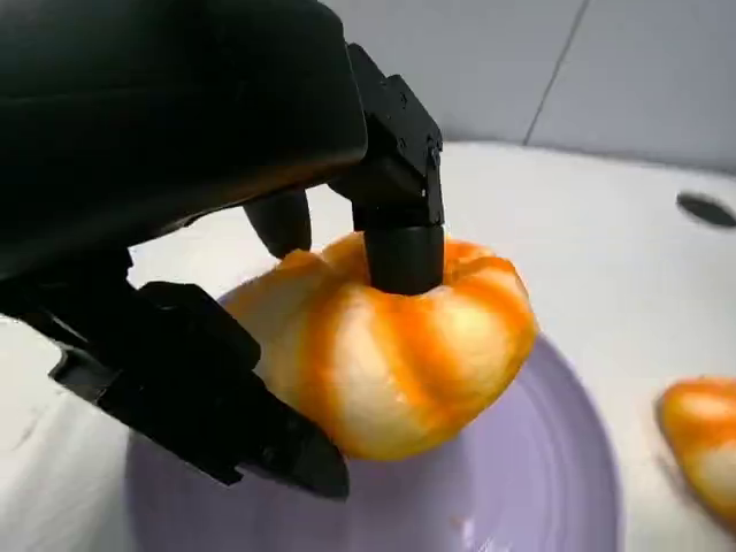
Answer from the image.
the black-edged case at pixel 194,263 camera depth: Not in the image.
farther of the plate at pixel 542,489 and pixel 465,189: Pixel 465,189.
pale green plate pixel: No pale green plate visible.
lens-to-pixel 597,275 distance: 30.8 centimetres.
